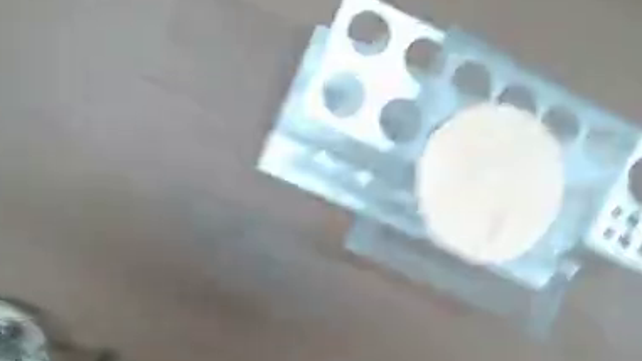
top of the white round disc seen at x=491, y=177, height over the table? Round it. 10 centimeters.
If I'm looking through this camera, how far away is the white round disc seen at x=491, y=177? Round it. 34 centimeters.
